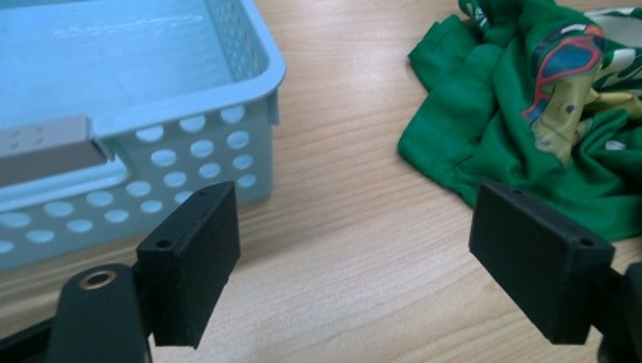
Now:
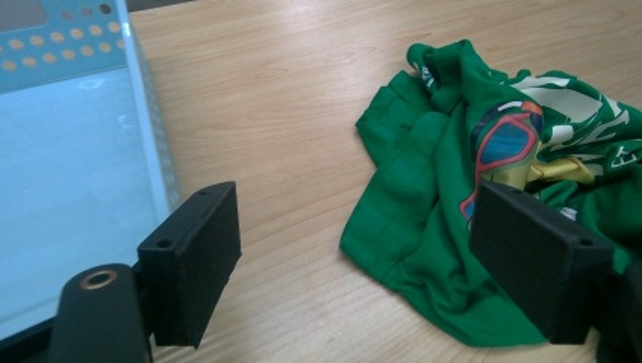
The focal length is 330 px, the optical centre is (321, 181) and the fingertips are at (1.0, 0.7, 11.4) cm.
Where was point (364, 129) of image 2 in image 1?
[418, 59]
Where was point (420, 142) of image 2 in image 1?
[475, 67]
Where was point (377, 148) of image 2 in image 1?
[430, 76]
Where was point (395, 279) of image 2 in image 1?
[452, 179]
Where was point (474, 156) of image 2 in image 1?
[535, 72]
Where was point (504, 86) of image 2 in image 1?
[569, 10]
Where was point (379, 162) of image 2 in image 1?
[431, 88]
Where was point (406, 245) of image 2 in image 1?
[463, 152]
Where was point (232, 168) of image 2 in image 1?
[289, 82]
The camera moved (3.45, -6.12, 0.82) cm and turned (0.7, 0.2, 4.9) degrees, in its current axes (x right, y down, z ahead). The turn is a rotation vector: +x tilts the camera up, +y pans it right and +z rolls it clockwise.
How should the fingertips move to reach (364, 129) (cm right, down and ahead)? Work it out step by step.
In image 1: (418, 59)
Lens distortion: small
Without the rotation = (418, 59) rotated by (-0.7, -0.2, -4.9) degrees = (406, 56)
Shift in y = 56 − 129 = -73 px
Pixels from centre = 56 − 181 = -125 px
Depth = (focal length × move down − pixels from centre × move ahead) / shift = (330 × (-6.12) − (-125) × 0.82) / (-73) = (-2019.6 − (-102.5)) / (-73) = -1917.1 / (-73) = 26.3 cm
Right of the camera = (x − centre x) × depth / focal length = (364 − 321) × 26.3 / 330 = 3.4 cm
Down from the camera = (y − centre y) × depth / focal length = (129 − 181) × 26.3 / 330 = -4.1 cm
From the fingertips = (right, down, depth) − fingertips = (3.4, -4.1, 26.3) − (1.0, 0.7, 11.4) = (2.4, -4.8, 14.9) cm
Between the fingers? no
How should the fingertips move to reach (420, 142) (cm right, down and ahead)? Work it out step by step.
In image 1: (475, 67)
Lens distortion: small
Without the rotation = (475, 67) rotated by (-0.7, -0.2, -4.9) degrees = (463, 59)
Shift in y = 59 − 142 = -83 px
Pixels from centre = 59 − 181 = -122 px
Depth = (focal length × move down − pixels from centre × move ahead) / shift = (330 × (-6.12) − (-122) × 0.82) / (-83) = (-2019.6 − (-100.04)) / (-83) = -1919.56 / (-83) = 23.1 cm
Right of the camera = (x − centre x) × depth / focal length = (420 − 321) × 23.1 / 330 = 6.9 cm
Down from the camera = (y − centre y) × depth / focal length = (142 − 181) × 23.1 / 330 = -2.7 cm
From the fingertips = (right, down, depth) − fingertips = (6.9, -2.7, 23.1) − (1.0, 0.7, 11.4) = (5.9, -3.4, 11.7) cm
Between the fingers? no
